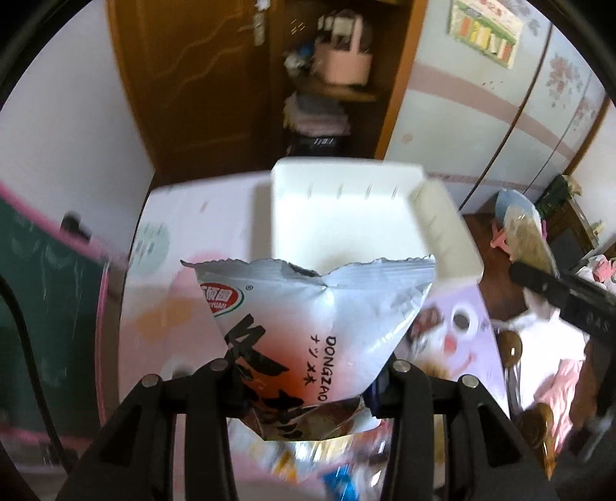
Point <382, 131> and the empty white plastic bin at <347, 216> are 22.0 in apart.
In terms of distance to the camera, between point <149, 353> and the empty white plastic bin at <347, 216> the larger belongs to the empty white plastic bin at <347, 216>.
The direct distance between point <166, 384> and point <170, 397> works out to 0.3 in.
